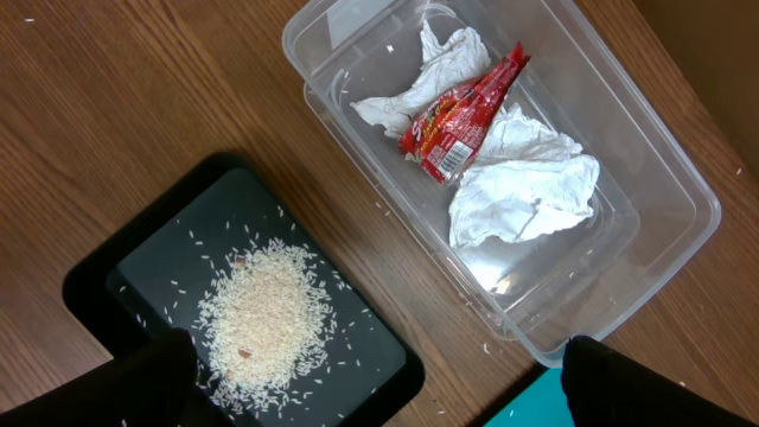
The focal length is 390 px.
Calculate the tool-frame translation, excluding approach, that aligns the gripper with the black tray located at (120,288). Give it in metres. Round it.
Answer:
left: 0.23 metres, down: 0.14 metres
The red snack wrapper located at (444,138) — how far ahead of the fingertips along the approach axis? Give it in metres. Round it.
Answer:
0.27 metres
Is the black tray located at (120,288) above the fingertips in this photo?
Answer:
yes
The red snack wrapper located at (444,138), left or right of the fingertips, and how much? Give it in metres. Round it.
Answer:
right: 0.06 metres
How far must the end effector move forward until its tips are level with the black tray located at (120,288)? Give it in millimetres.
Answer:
208 millimetres
